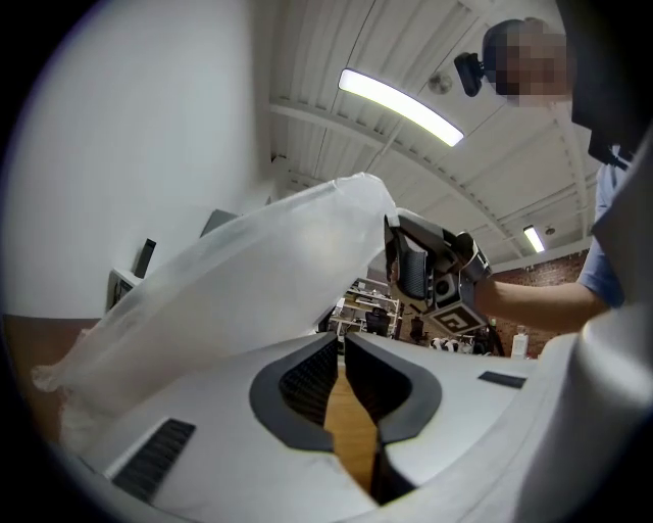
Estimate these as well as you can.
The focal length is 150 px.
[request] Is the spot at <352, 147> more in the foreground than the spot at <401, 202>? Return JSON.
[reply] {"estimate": true}
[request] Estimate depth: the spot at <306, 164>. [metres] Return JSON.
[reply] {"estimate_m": 2.11}
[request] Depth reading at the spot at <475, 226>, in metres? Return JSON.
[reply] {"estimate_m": 2.24}
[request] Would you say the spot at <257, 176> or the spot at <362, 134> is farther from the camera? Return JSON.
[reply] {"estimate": "spot at <257, 176>"}
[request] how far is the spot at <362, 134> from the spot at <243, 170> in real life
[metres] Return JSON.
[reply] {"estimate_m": 1.30}
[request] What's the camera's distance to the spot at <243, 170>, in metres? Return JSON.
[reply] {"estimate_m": 1.35}
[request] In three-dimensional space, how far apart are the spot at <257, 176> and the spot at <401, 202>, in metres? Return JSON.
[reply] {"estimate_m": 2.21}
